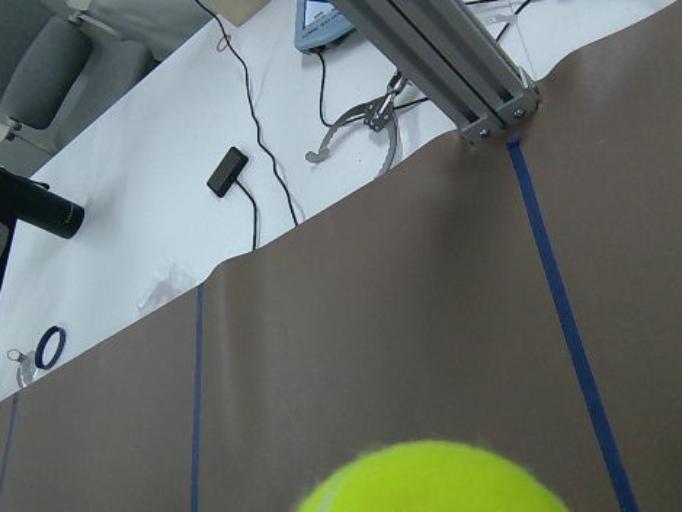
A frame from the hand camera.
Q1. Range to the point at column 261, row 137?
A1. 92.5 centimeters

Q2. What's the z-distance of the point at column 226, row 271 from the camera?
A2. 70.2 centimeters

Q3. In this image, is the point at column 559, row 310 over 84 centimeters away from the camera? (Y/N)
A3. N

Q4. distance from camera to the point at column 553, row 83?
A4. 52.9 centimeters

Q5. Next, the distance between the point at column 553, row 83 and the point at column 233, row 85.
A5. 59.9 centimeters

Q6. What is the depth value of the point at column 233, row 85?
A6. 101.5 centimeters

